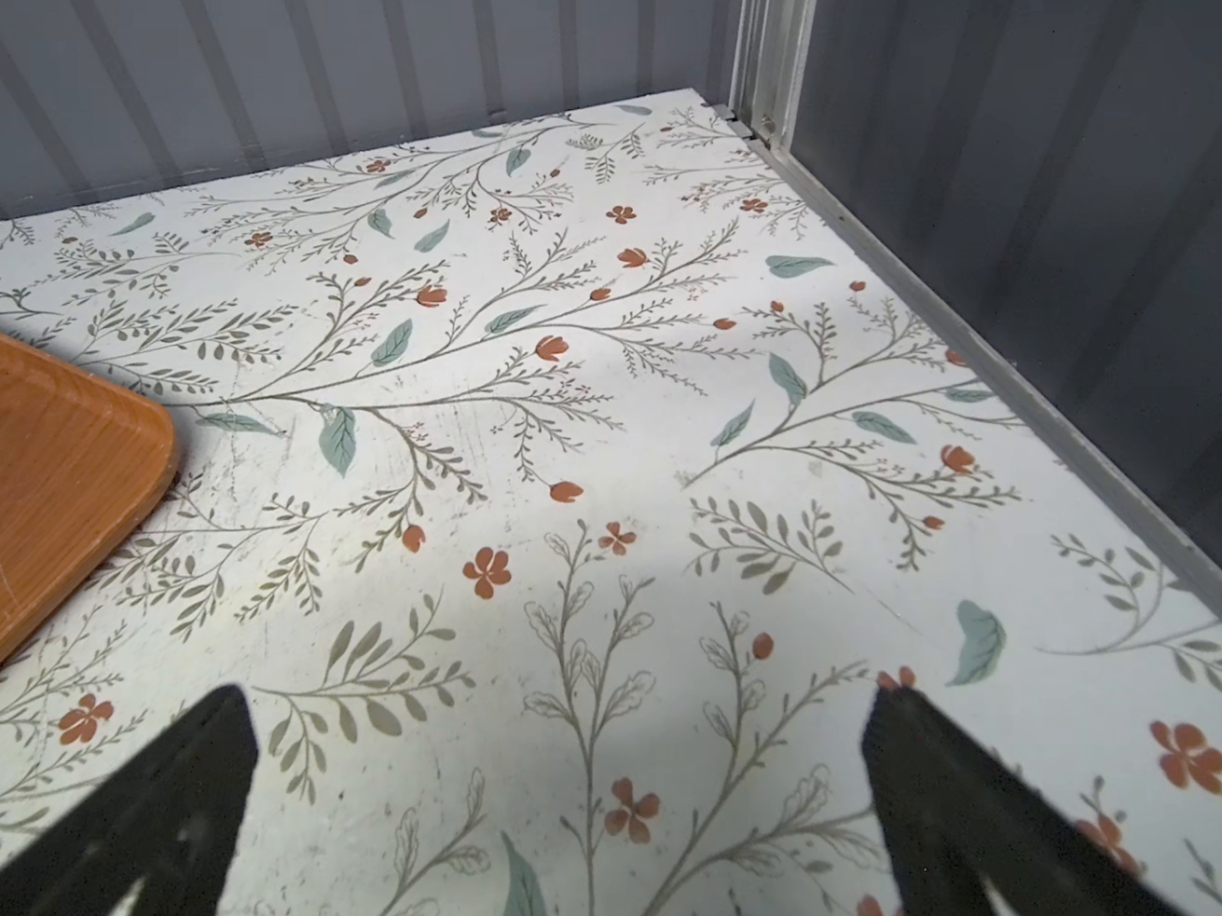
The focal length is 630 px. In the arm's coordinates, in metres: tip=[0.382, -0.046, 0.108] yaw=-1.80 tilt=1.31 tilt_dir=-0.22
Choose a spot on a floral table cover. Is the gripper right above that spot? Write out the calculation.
Floral table cover: at (599, 488)
Going straight down, the gripper lands at: (590, 883)
Error right in the picture ≈ 0.006 m
Error up in the picture ≈ 0.110 m
Picture right, in the arm's axes = (cos(yaw), sin(yaw)) = (cos(-1.80), sin(-1.80)) = (-0.227, -0.974)
Picture up, in the arm's axes = (-sin(yaw), cos(yaw)) = (0.974, -0.227)
Move = error right · picture right + error up · picture up = 0.006 · (-0.227, -0.974) + 0.110 · (0.974, -0.227) = (0.106, -0.031) m
Goal = tip + move = (0.382, -0.046) + (0.106, -0.031) = (0.488, -0.077) m
Length of the move = √(0.106² + (-0.031)²) = 0.110 m
Lined up (within 0.02 m)? 0.110 ≥ 0.02, so no
